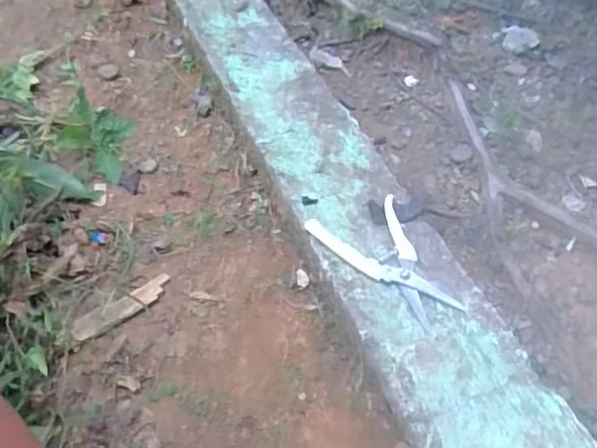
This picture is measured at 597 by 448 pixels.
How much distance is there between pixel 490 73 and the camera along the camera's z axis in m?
1.719

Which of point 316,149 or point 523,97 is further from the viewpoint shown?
point 523,97

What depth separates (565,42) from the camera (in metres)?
1.792

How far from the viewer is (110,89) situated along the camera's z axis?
36.85 inches

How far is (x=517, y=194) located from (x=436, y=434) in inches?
36.71

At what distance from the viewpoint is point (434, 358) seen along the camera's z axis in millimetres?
586

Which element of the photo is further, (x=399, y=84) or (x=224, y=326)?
(x=399, y=84)

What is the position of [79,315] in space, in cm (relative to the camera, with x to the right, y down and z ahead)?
(-23.0, 9.6, 64.5)

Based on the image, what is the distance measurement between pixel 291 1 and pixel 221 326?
1445 mm

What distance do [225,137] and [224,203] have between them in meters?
0.120

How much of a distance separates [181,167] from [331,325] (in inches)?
12.40

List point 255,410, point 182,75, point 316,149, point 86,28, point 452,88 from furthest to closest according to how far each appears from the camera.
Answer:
1. point 452,88
2. point 86,28
3. point 182,75
4. point 316,149
5. point 255,410

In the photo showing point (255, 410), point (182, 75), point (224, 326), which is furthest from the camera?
point (182, 75)

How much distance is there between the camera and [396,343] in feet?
1.947

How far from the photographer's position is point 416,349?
59.2cm

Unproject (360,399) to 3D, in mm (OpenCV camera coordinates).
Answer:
(61, 171, 596)

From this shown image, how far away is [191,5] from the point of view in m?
1.026

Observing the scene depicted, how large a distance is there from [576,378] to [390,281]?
612 millimetres

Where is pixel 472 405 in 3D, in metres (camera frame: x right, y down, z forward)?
(0.158, 0.164, 0.554)

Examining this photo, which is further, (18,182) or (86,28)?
(86,28)

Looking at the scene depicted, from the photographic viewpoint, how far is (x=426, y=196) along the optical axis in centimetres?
135.2

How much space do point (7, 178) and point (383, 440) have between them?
469 mm

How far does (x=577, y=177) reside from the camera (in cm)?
142.2
